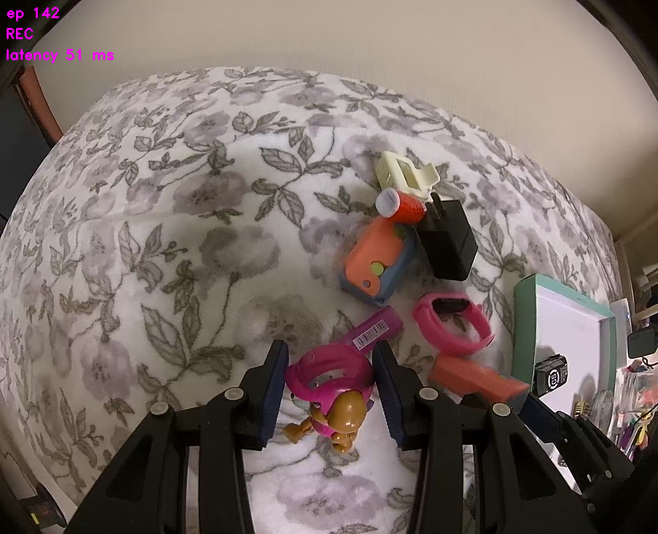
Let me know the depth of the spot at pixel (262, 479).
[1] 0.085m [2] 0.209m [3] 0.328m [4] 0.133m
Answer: [4] 0.133m
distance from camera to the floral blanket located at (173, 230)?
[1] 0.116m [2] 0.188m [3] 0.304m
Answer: [2] 0.188m
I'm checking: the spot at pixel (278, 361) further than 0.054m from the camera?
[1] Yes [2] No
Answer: [1] Yes
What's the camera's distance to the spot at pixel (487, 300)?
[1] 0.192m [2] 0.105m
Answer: [1] 0.192m
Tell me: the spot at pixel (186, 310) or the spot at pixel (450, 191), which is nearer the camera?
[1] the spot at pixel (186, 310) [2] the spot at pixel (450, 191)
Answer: [1] the spot at pixel (186, 310)
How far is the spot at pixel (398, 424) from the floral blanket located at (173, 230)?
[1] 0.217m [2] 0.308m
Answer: [1] 0.217m
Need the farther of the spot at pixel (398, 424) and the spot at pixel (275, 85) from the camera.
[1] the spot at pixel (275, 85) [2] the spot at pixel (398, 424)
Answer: [1] the spot at pixel (275, 85)
